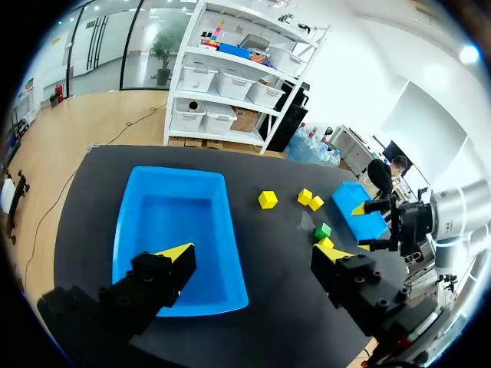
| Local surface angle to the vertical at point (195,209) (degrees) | 89° |
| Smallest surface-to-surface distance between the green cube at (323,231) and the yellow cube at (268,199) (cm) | 12.6 cm |
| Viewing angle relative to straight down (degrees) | 48° |
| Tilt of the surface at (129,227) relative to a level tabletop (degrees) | 87° |
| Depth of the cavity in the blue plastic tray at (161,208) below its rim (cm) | 6.8 cm |
